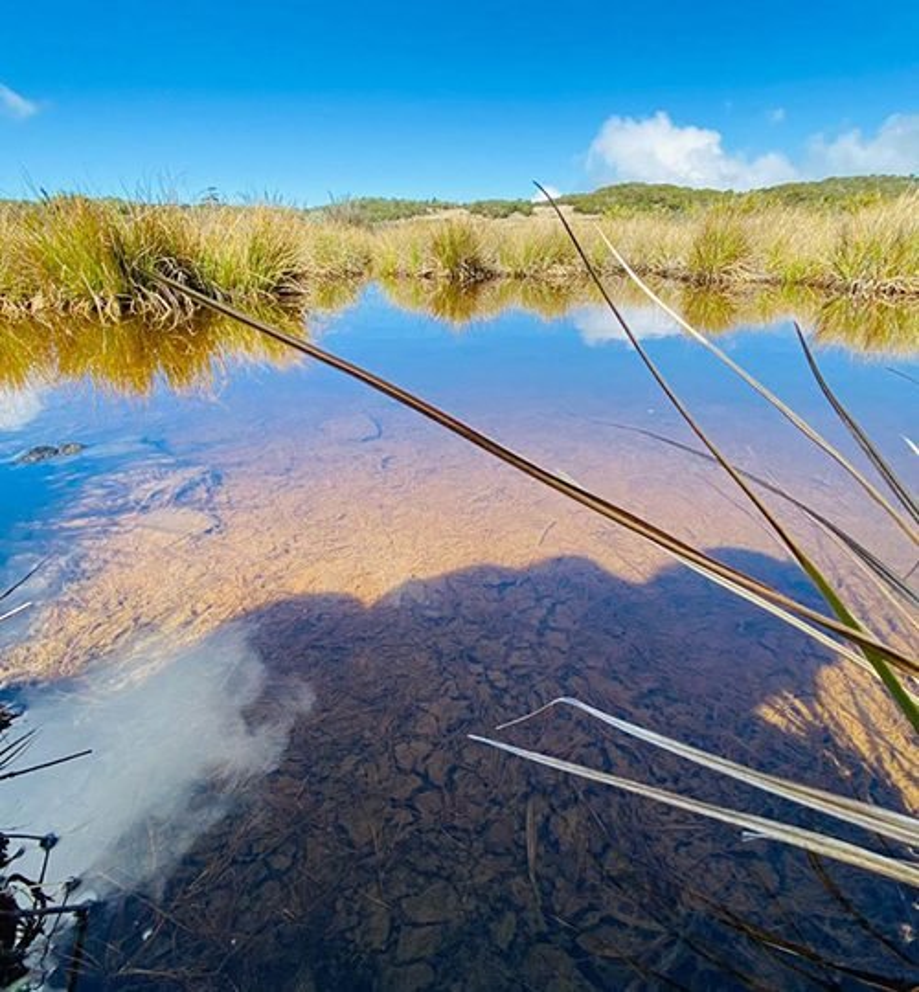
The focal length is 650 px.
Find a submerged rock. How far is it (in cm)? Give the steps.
Position in the image: (50, 452)
Endpoints: (17, 460), (85, 445)
Size in the image = sqrt((85 - 17)^2 + (460 - 445)^2) = 70 px
Physical size: about 30.1 cm
Depth = focal length * physical size / size in the image = 650 * 30.1 / 70 = 279.5 cm
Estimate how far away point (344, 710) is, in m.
1.89
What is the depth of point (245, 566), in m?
2.28
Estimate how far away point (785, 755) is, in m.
1.80
